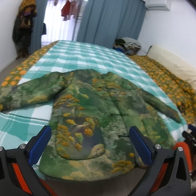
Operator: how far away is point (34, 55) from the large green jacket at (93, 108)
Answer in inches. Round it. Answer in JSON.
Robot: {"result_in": 30}
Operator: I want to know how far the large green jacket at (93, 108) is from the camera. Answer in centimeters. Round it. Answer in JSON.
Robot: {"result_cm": 34}
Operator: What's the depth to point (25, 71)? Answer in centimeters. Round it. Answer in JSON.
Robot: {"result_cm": 42}
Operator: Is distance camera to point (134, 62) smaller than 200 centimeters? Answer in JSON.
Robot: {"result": true}
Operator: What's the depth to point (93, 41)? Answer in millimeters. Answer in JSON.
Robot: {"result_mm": 2073}
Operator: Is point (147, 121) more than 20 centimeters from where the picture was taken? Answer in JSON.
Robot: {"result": true}
